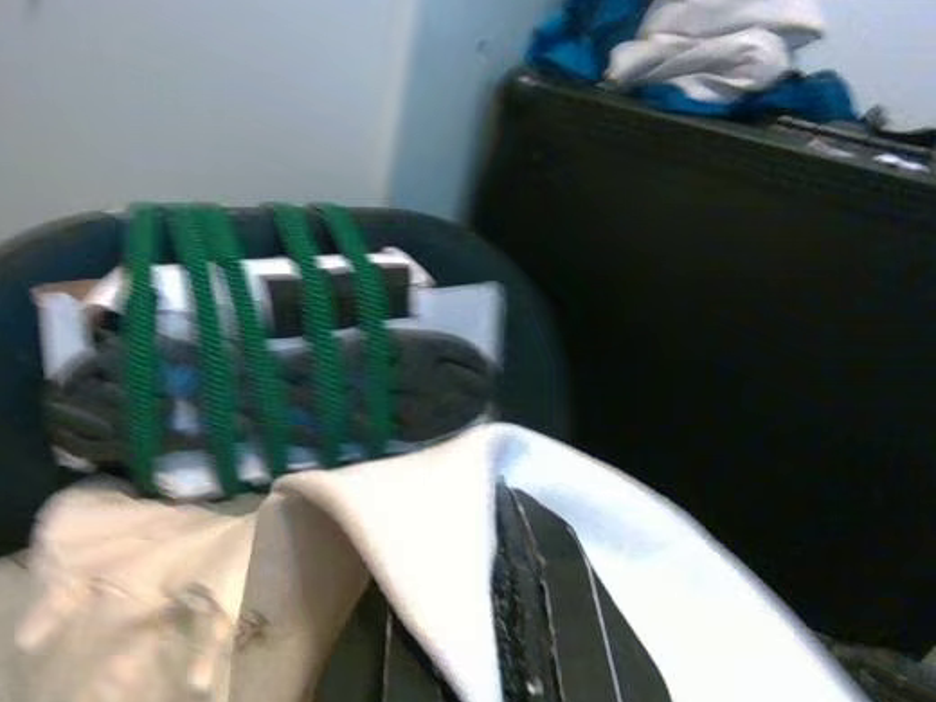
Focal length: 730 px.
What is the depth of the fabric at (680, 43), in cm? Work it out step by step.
Physical size ≈ 23.3 cm
Edge pixels: (531, 43), (807, 43)
Size in the image = 807 − 531 = 276 px
Depth = focal length × physical size ÷ size in the image = 730 × 23.3 ÷ 276 = 61.6 cm
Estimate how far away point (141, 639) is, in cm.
34.7
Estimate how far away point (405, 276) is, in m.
0.463
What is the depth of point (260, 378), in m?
0.428
